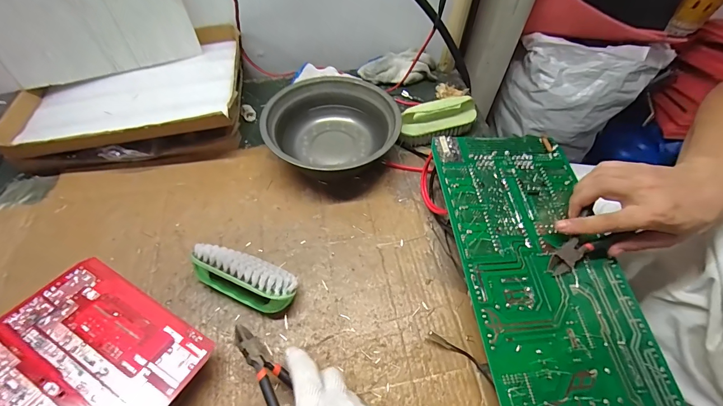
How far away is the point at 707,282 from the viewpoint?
1.310 feet

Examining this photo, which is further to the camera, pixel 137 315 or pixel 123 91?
pixel 123 91

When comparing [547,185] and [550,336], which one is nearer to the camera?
[550,336]

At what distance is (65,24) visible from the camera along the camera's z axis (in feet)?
1.455

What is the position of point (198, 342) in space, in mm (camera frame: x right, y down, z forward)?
(-157, 135, 334)

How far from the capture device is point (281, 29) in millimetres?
628

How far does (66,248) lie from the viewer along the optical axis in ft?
1.380

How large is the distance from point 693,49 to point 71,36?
143.9cm

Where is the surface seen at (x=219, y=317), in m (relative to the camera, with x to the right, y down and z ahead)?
(-0.156, 0.126, 0.379)

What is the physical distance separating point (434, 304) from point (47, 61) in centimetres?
58.1

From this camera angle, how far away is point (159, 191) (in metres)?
0.473

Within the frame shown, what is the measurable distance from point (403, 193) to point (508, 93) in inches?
24.32

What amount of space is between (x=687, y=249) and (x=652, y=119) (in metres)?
0.883

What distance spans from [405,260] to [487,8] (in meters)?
0.592

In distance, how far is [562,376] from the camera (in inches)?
12.55

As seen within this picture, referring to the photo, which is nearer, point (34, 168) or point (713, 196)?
point (713, 196)

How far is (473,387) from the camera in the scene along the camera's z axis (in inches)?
13.59

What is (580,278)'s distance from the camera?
0.371 m

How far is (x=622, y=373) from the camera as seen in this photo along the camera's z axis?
1.079 ft

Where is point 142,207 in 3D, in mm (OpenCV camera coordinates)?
(-290, 6, 459)

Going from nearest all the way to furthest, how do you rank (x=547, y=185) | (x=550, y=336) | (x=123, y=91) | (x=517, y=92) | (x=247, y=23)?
(x=550, y=336), (x=547, y=185), (x=123, y=91), (x=247, y=23), (x=517, y=92)

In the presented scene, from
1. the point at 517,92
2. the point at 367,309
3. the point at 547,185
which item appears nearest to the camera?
the point at 367,309

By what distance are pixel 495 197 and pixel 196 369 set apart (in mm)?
363
